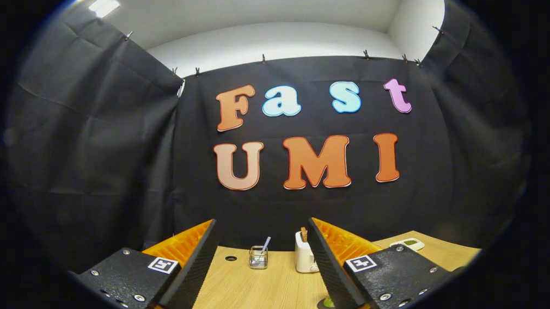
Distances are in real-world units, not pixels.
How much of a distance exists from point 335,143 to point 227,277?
0.845 m

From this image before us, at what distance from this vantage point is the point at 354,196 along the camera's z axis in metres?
0.807

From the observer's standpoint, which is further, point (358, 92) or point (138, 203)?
point (358, 92)

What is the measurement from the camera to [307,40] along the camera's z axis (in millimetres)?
1651

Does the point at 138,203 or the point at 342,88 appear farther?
the point at 342,88

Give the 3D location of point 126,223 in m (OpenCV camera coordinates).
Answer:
(-0.677, 0.381, 0.546)

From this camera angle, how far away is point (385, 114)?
899 mm

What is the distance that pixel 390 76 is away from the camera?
0.985m

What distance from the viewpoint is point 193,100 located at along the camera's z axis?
1.087 meters

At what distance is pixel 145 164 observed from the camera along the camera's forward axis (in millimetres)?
767

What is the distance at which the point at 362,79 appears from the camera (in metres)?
0.991

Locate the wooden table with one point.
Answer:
[259, 297]

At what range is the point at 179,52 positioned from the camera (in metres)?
1.762

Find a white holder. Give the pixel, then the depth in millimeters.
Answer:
(304, 260), 492 millimeters

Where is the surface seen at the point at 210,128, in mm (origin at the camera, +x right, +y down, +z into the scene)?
(-391, -179, 1024)

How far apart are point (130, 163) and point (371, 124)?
4.238 ft

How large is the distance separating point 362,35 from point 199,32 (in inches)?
92.47

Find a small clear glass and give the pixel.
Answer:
(257, 258)

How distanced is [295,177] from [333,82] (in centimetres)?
71.1

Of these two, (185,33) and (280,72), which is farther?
(185,33)
